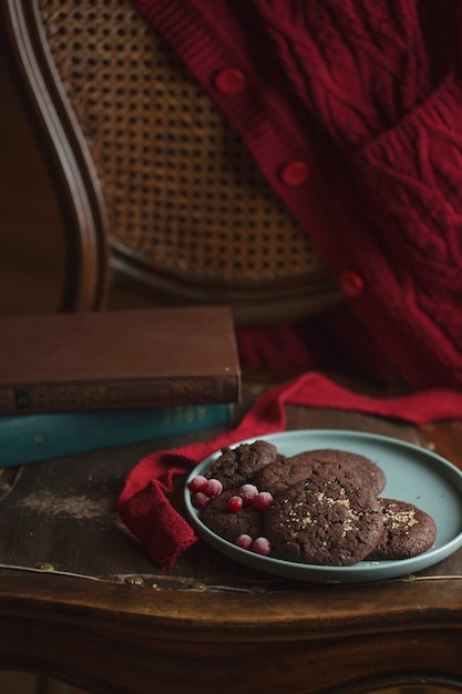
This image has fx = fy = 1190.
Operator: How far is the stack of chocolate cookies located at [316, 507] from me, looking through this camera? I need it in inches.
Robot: 29.7 inches.
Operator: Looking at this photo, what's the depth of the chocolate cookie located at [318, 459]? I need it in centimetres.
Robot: 82.8 centimetres.
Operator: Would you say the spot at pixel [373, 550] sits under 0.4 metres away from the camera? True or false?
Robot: False.
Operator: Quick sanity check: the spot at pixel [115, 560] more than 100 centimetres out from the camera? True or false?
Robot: False.
